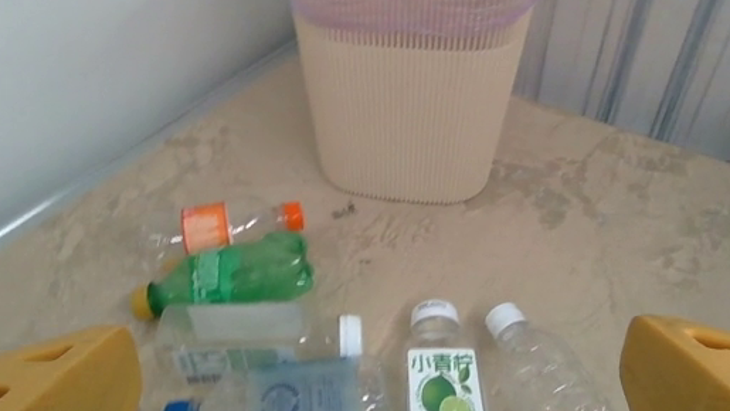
<question>Am I supposed to move up or down in my camera frame to point at the lime-labelled bottle @ [447, 396]? Reply in plain English.</question>
<answer>Down, in its own frame.</answer>
<question>remaining fingertip advance to the bin @ [411, 89] (centimetres)? Round it. Reply in plain English.</question>
<answer>That'd be 41 cm.</answer>
<question>teleop check: sideways distance from claw to the green bottle @ [227, 281] (centimetres)? Round it. Reply in plain English.</question>
<answer>From here, 13 cm left.</answer>
<question>How deep is the lime-labelled bottle @ [447, 396] relative to the fingertips, in the gripper's pointing direction (centimetres)? Round it. Reply in plain English.</question>
<answer>Around 21 cm to go.</answer>
<question>What's the remaining forward stroke to the green bottle @ [227, 281] (centimetres)? Round it. Reply in plain English.</question>
<answer>Estimated 30 cm.</answer>
